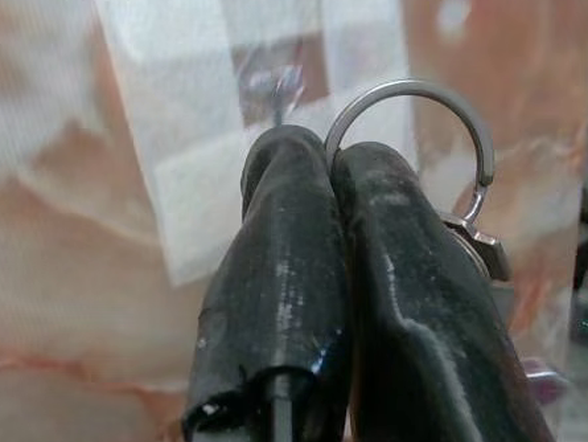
camera to the spot at pixel (x=179, y=130) distance pls
In metres, please.
Answer:
about 0.150 meters
camera to the spot at pixel (x=21, y=144) distance pls
In metres, please.
Answer:
about 0.133 meters
camera to the spot at pixel (x=37, y=201) distance pls
In metres, please.
Answer:
about 0.139 meters
camera to the spot at pixel (x=200, y=28) distance pls
In metres, please.
Answer:
about 0.143 meters
camera to the spot at pixel (x=550, y=46) distance pls
In metres, please.
Answer:
about 0.214 meters
camera to the spot at pixel (x=17, y=146) distance pls
In metres, please.
Answer:
about 0.132 meters
Depth reading at the spot at pixel (x=95, y=43) (metres)?
Answer:
about 0.132 meters
